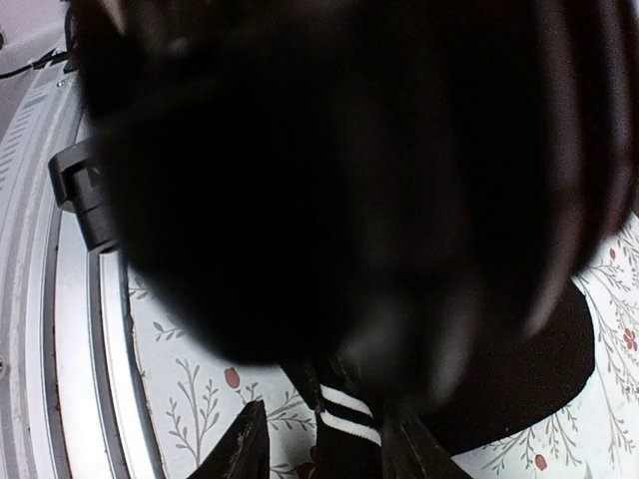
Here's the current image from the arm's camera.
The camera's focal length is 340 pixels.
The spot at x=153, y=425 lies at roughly 10.7cm from the camera.
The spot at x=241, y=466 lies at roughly 6.2cm from the camera.
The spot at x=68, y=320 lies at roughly 12.6cm from the camera.
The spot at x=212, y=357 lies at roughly 12.6cm from the camera.
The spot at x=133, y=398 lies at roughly 11.2cm from the camera.
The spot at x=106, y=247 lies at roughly 7.3cm from the camera.
